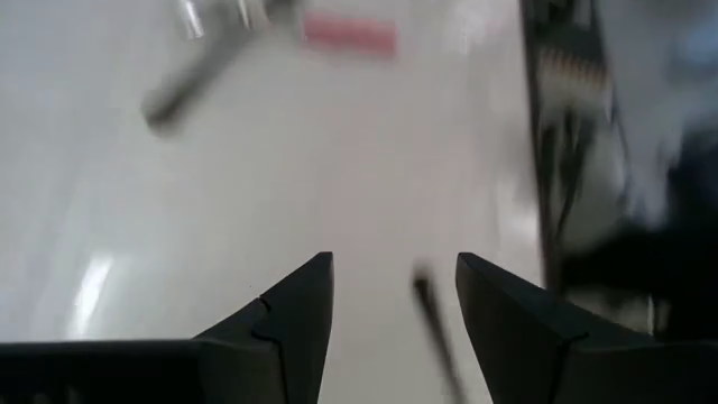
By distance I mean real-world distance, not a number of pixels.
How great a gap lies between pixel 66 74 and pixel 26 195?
0.323 ft

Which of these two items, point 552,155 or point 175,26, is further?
point 552,155

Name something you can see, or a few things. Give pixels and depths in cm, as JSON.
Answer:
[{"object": "dark fork shaft", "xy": [435, 334], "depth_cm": 33.4}]

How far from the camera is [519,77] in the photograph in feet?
1.58

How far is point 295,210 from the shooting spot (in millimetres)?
316

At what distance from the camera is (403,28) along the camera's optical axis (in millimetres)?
409

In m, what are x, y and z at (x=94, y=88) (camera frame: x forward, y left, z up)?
(0.277, 0.206, 0.091)

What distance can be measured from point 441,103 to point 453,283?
0.653 feet

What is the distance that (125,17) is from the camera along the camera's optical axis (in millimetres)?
306

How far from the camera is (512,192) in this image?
41.5 centimetres

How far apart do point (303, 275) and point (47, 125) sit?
279 mm

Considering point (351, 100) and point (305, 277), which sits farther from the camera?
point (351, 100)

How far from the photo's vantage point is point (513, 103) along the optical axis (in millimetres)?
460

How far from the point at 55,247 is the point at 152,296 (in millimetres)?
68

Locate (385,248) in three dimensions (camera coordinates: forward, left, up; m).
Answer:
(0.341, -0.022, -0.040)

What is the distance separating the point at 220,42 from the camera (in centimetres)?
30.4

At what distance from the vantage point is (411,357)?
1.041 ft

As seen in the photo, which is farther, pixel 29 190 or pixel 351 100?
pixel 351 100
